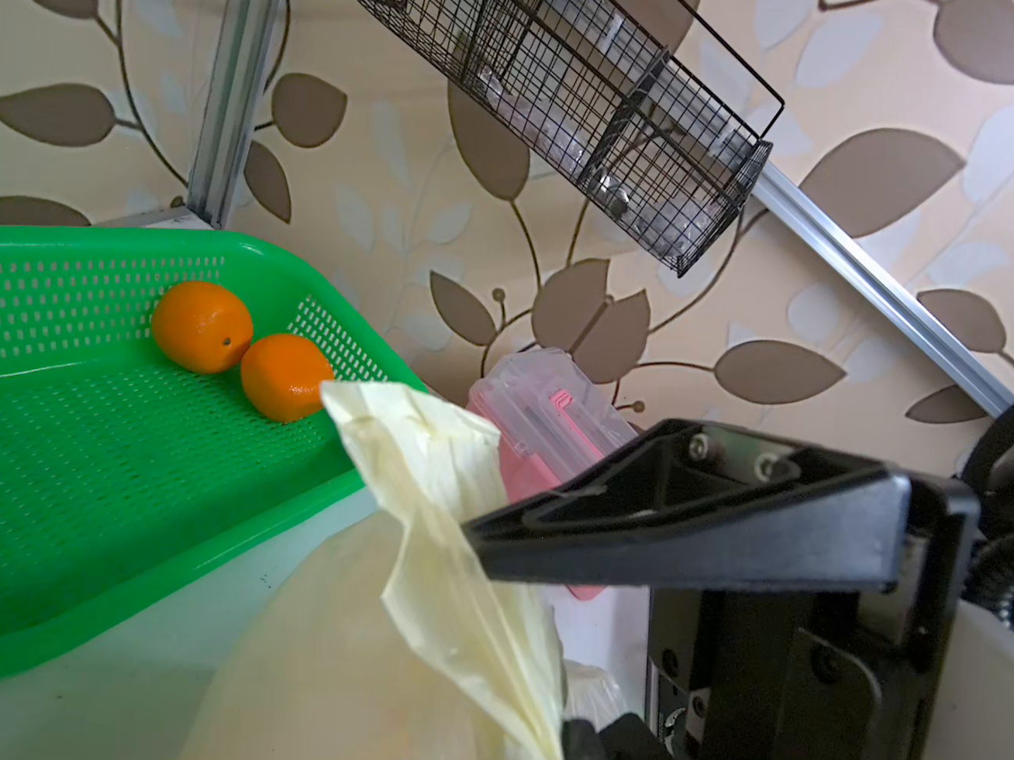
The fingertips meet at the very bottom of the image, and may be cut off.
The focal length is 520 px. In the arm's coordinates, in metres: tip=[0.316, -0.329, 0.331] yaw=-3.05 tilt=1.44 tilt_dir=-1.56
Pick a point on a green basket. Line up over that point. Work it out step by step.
Green basket: at (46, 475)
Where the gripper would land: below the image
Error right in the image ≈ -0.234 m
Error up in the image ≈ 0.232 m
Image right, in the arm's axes = (cos(yaw), sin(yaw)) = (cos(-3.05), sin(-3.05)) = (-0.996, -0.091)
Image up, in the arm's axes = (-sin(yaw), cos(yaw)) = (0.091, -0.996)
Move = error right × image right + error up × image up = -0.234 × (-0.996, -0.091) + 0.232 × (0.091, -0.996) = (0.254, -0.210) m
New position = tip + move = (0.316, -0.329) + (0.254, -0.210) = (0.570, -0.539) m
Distance to move = √(0.254² + (-0.210)²) = 0.330 m
Lined up already (within 0.02 m)? 0.330 ≥ 0.02, so no
